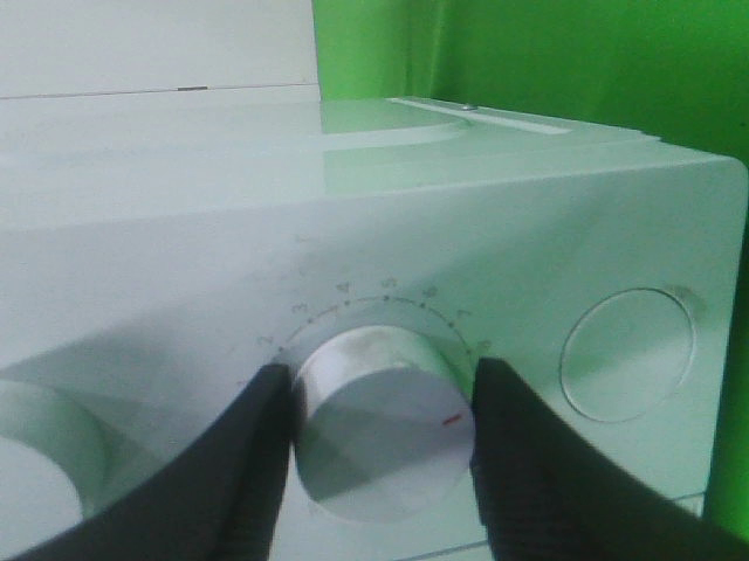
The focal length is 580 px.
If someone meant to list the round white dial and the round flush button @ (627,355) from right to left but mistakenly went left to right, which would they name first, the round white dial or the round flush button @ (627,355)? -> the round white dial
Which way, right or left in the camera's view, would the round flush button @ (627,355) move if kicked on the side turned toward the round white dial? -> right
